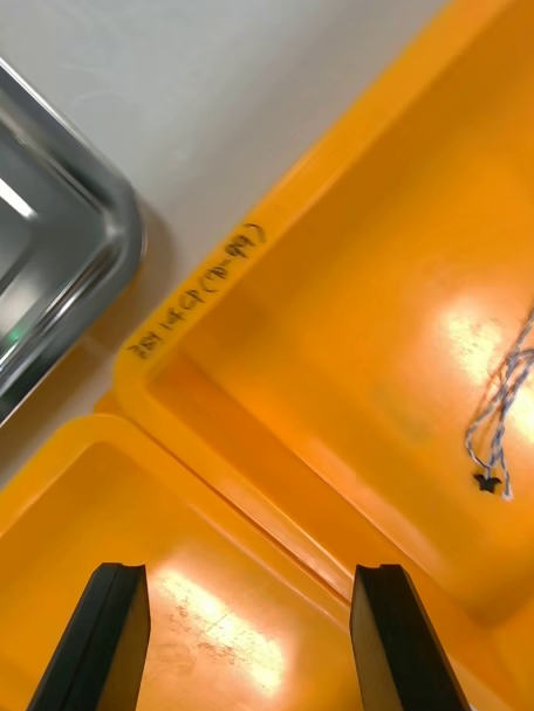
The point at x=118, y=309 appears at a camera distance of 0.266 meters.
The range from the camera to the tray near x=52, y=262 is 0.255 meters.
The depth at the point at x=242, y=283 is 0.262 meters.
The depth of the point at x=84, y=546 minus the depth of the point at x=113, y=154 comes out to 0.065 meters.
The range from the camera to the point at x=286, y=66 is 0.233 meters.
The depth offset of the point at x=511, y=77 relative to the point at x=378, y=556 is -0.048 meters.
